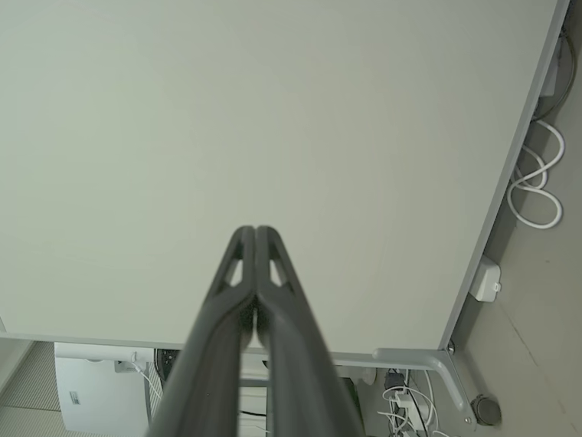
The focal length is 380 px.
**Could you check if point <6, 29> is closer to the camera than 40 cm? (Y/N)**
N

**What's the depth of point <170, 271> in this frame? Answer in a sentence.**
The z-distance from the camera to point <170, 271> is 85.5 cm.

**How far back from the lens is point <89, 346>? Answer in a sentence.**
From the lens, point <89, 346> is about 101.5 cm away.

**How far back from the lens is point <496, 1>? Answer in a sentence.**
The estimated depth of point <496, 1> from the camera is 60.0 cm.

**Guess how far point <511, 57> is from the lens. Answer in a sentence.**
In this image, the depth of point <511, 57> is roughly 64.4 cm.

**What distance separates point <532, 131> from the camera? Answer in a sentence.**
Point <532, 131> lies at roughly 78.6 cm from the camera.

